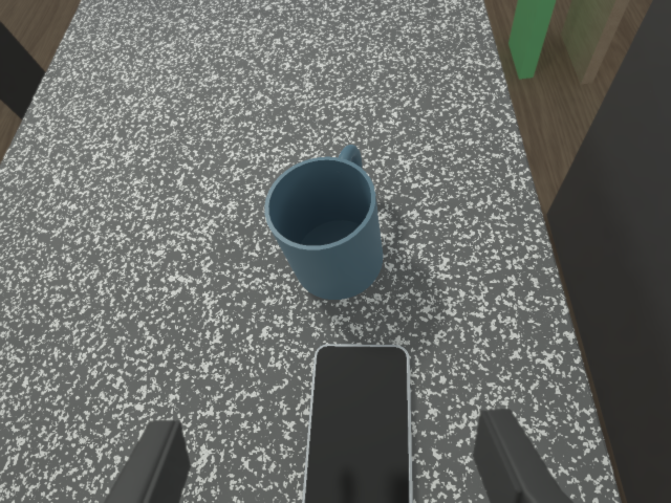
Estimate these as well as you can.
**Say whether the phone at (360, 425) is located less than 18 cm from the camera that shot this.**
No.

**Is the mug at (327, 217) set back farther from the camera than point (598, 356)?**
No.

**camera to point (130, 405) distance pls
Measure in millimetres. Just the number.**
337

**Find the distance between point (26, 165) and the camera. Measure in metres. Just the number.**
0.494

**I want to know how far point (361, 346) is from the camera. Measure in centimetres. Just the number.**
32.2

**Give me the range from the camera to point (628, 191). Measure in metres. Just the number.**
0.846

